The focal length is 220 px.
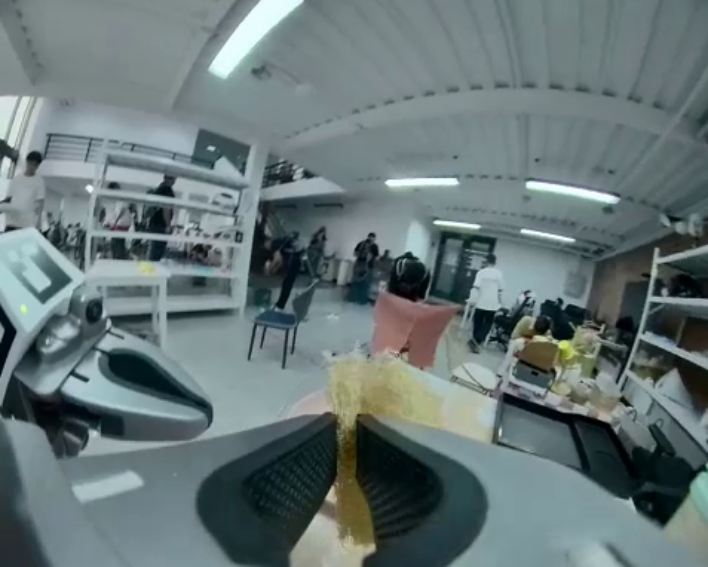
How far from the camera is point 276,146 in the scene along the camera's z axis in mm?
3536

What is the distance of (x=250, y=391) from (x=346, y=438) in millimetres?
1742

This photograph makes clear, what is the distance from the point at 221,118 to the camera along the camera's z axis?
2712 millimetres

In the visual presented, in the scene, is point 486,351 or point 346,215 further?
point 346,215

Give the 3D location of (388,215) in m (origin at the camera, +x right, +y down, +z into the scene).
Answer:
(0.799, -1.594, 5.175)

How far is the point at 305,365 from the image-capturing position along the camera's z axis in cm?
202.4

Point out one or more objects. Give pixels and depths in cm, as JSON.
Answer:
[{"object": "sponge", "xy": [377, 389], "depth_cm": 10.4}]

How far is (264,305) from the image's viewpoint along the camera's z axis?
150.59 inches

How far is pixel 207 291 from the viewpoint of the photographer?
3.155 metres

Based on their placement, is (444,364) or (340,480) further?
(444,364)

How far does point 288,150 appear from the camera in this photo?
143.44 inches

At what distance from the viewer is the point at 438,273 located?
5.653 meters

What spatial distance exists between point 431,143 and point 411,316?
2714 millimetres

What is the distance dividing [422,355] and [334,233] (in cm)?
459.4

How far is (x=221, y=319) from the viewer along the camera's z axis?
270.4cm

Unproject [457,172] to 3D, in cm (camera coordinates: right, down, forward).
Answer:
(181.0, -195.9, 357.2)

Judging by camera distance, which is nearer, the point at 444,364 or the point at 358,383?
the point at 358,383

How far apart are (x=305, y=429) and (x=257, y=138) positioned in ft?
13.792
